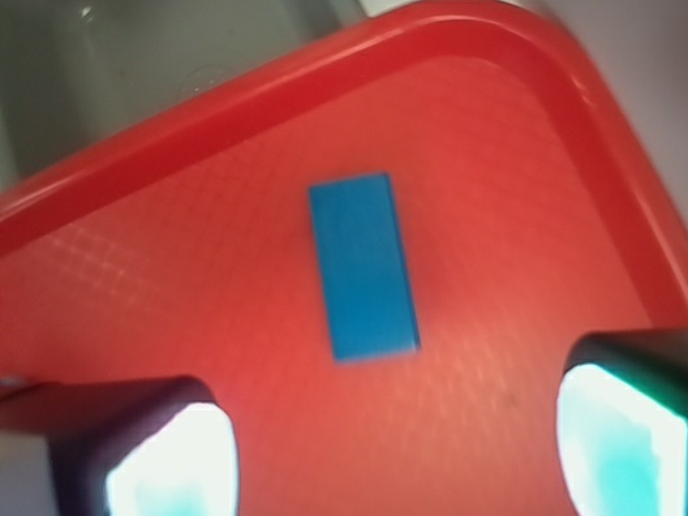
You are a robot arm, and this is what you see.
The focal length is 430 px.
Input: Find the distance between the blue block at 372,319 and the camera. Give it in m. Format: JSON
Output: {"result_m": 0.148}
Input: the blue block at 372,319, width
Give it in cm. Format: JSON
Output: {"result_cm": 2.9}
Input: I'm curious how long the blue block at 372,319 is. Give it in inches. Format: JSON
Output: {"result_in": 2.4}
